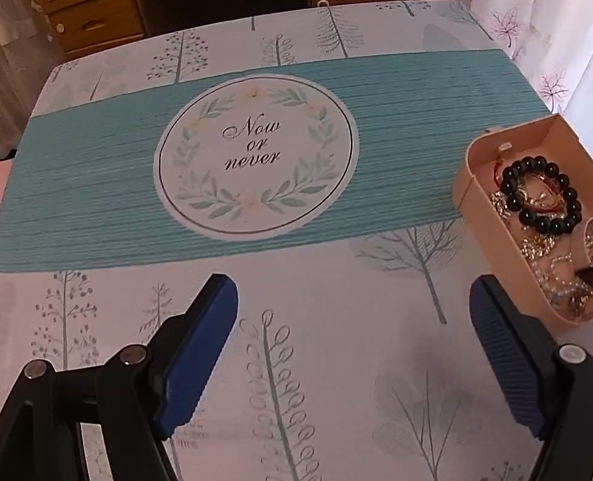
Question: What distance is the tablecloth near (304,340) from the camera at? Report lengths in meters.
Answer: 0.261 meters

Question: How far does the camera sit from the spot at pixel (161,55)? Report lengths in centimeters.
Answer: 42.9 centimeters

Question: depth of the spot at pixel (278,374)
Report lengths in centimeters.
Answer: 25.2 centimeters

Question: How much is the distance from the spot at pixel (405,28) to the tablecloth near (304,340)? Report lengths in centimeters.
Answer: 40.0 centimeters

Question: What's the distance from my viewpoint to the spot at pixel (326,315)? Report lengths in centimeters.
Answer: 26.7 centimeters

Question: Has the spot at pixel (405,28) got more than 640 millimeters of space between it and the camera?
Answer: No

